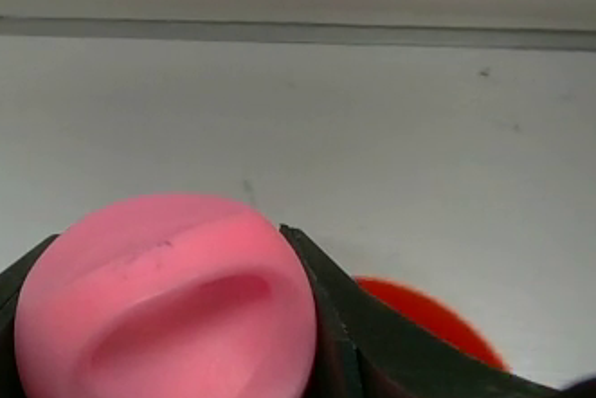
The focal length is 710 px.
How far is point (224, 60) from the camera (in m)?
0.511
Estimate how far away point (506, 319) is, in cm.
39.4
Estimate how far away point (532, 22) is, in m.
0.493
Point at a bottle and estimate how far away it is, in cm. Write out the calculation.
Position in the image: (166, 314)
Opposite edges: (24, 388), (303, 388)
Size in pixels = 303 − 24 = 279 px
Physical size ≈ 3.8 cm
Depth = focal length × physical size / size in pixels = 710 × 3.8 / 279 = 9.7 cm
